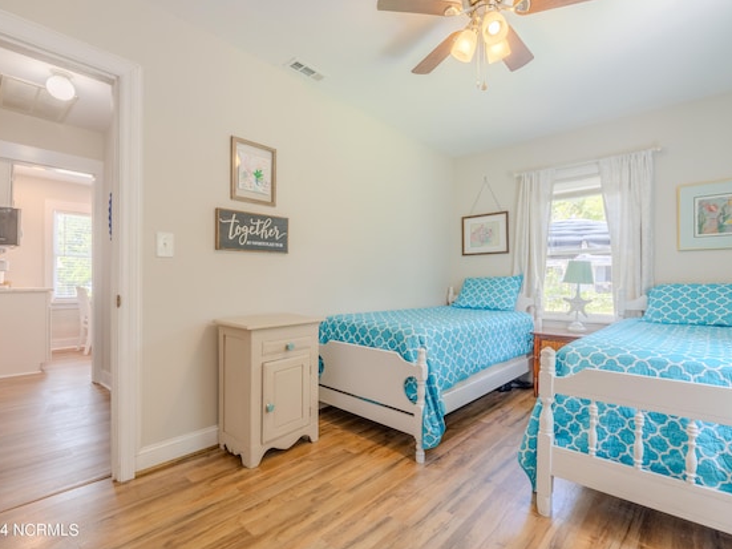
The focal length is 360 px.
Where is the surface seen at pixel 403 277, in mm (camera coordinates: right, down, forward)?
(382, 26, 3545)

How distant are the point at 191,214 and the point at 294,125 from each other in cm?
100

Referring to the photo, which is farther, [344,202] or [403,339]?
[344,202]

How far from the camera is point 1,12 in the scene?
5.06ft

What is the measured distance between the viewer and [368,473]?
1836 mm

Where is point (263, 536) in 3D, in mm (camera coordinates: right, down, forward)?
(-389, 1009, 1407)

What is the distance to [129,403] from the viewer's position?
185cm

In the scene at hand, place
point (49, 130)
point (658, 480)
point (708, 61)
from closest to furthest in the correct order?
point (658, 480) < point (708, 61) < point (49, 130)

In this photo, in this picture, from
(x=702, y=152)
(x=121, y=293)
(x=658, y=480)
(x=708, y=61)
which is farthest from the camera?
(x=702, y=152)

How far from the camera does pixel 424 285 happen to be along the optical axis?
3.81 meters

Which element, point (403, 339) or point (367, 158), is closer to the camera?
point (403, 339)

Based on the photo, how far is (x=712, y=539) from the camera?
1.31 meters

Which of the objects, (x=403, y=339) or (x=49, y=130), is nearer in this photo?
(x=403, y=339)

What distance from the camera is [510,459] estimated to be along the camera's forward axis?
195 cm

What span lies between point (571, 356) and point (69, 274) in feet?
21.5

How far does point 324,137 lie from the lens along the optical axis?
280 centimetres

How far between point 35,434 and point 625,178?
4.69 m

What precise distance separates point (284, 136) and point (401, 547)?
2.43 metres

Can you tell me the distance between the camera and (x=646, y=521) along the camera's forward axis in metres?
1.42

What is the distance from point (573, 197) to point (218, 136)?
308cm

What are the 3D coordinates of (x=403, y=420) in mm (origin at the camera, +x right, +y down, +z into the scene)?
(220, 840, 2048)

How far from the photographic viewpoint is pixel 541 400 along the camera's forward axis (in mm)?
1523

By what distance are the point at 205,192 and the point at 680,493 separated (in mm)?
2603
